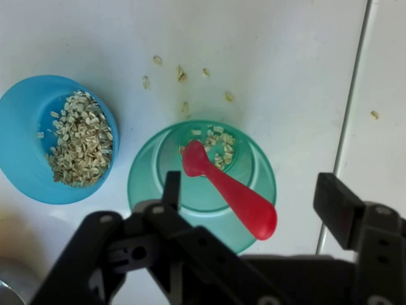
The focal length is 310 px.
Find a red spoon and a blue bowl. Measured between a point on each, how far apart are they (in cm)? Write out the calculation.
Red spoon: at (238, 194), depth ≈ 19.1 cm
Blue bowl: at (14, 139), depth ≈ 30.7 cm
Difference across the image ≈ 20.7 cm
Depth difference = 30.7 - 19.1 = 11.6 cm
Total distance = √(difference across the image² + depth difference²) = √(20.7² + 11.6²) = 23.7 cm
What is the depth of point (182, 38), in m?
0.298
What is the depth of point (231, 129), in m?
0.297
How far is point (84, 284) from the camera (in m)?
0.082
